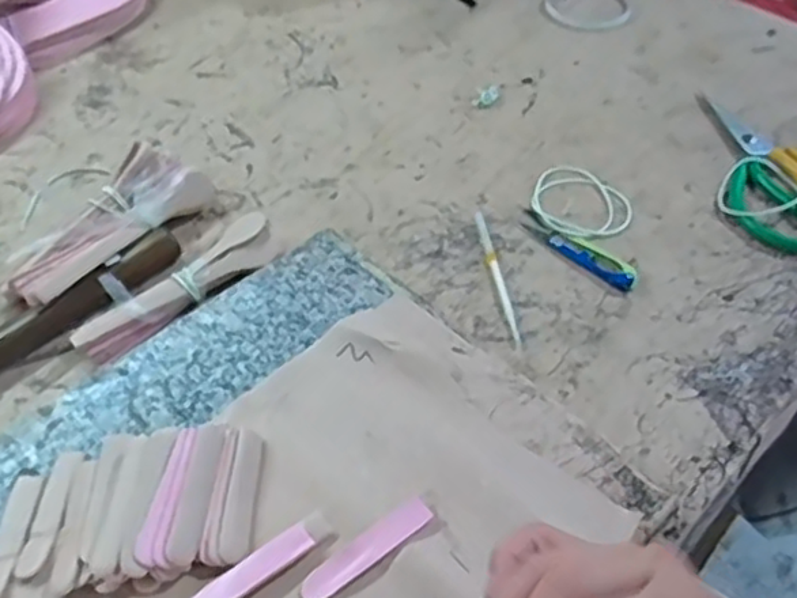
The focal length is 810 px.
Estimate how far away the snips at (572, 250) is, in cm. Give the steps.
Edges: (523, 223), (635, 285)
True size across the line of sight ≈ 9.3 cm
Size in the image = √((635 - 523)² + (285 - 223)²) = 128 px
Depth = focal length · true size / size in the image = 810 · 9.3 / 128 = 58.9 cm
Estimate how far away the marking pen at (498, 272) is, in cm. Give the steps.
Edges: (476, 212), (519, 349)
True size across the line of sight ≈ 10.4 cm
Size in the image = √((519 - 476)² + (349 - 212)²) = 144 px
Depth = focal length · true size / size in the image = 810 · 10.4 / 144 = 58.5 cm
